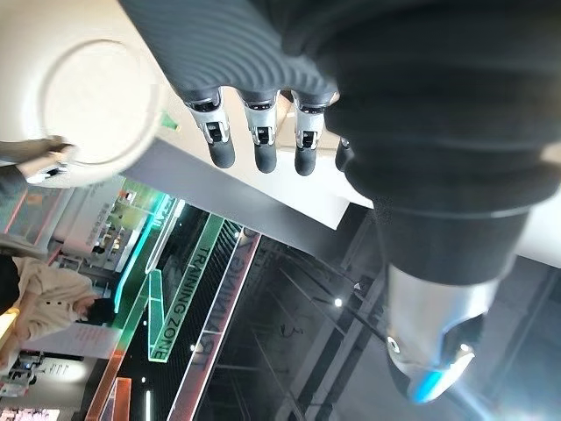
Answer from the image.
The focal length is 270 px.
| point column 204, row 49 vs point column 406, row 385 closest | point column 204, row 49 |
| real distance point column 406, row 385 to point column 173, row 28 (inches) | 5.0 |
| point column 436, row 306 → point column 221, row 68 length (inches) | 3.4 |
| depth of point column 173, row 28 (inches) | 2.6 |
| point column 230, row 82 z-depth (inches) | 3.3 |
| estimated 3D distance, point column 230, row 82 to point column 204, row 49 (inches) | 0.5 |
